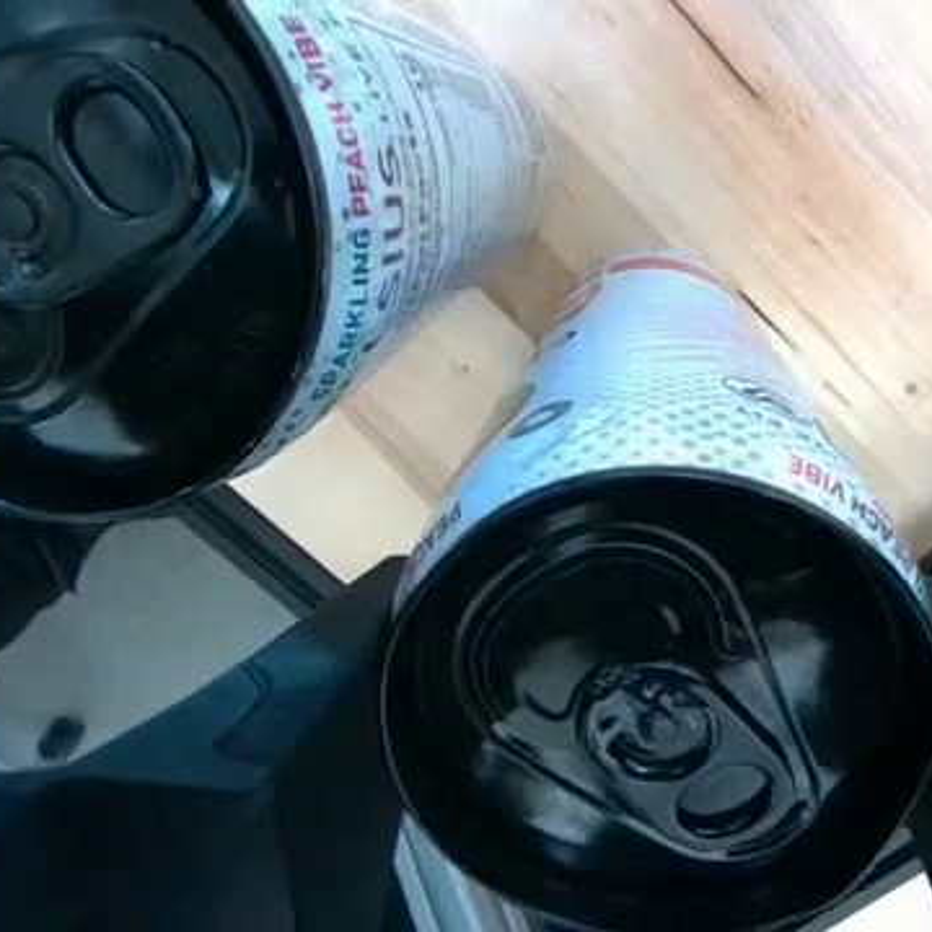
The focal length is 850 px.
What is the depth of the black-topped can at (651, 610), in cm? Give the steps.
Actual size: about 5.4 cm
Edge pixels: (457, 490), (923, 779)
Size in pixels = sqrt((923 - 457)^2 + (779 - 490)^2) = 548 px
Depth = focal length * actual size / size in pixels = 850 * 5.4 / 548 = 8.4 cm
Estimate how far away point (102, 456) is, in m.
0.078
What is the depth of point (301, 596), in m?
0.263
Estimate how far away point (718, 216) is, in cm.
21.1
